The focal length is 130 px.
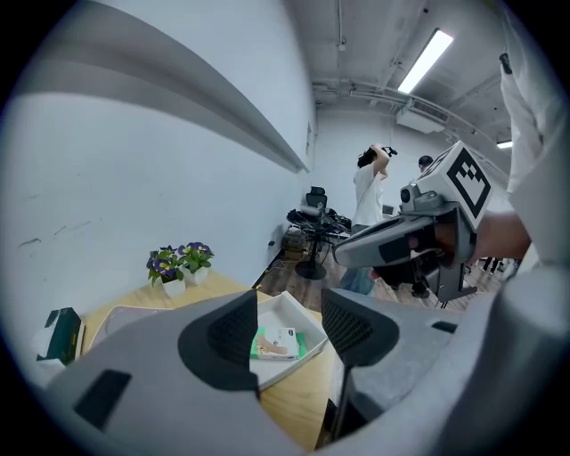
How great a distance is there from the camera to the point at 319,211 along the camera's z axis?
56.90 inches

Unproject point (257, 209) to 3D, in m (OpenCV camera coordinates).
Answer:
(-0.255, -0.140, 1.155)

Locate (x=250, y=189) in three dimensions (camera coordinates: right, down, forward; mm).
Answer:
(-276, -278, 982)

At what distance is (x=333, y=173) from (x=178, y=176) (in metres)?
2.90

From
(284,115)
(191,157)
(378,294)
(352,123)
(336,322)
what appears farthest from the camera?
(352,123)

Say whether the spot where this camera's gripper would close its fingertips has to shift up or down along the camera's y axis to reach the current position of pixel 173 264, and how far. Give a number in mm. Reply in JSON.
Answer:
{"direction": "down", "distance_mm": 57}

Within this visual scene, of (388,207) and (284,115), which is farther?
(388,207)

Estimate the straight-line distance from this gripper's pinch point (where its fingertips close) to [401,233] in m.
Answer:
0.11

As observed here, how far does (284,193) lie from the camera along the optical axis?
1789 mm

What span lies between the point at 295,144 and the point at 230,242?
124.7 cm

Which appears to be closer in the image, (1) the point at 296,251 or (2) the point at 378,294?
(2) the point at 378,294

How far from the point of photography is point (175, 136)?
359 mm

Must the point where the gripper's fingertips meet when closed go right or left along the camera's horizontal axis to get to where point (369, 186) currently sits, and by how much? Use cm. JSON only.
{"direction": "right", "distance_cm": 66.5}

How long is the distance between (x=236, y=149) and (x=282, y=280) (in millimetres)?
1389

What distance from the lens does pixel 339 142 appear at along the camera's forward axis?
8.424 feet

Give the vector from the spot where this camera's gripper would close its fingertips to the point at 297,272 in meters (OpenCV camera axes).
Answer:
(0.135, 0.549, 1.566)

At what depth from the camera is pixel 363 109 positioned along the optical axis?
7.324ft

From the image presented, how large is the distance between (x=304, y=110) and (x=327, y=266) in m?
2.27

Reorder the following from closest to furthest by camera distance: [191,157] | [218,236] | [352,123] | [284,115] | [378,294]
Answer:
[191,157] → [218,236] → [284,115] → [378,294] → [352,123]

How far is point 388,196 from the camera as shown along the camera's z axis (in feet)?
8.18

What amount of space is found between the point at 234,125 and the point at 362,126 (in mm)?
3088

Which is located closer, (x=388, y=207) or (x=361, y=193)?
(x=361, y=193)

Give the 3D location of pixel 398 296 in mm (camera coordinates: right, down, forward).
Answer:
(1431, 906, 1304)

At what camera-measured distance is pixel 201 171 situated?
530mm

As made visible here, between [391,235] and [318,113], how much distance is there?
3628mm

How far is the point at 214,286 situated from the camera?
1.339 ft

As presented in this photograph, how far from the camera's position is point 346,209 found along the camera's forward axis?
110.41 inches
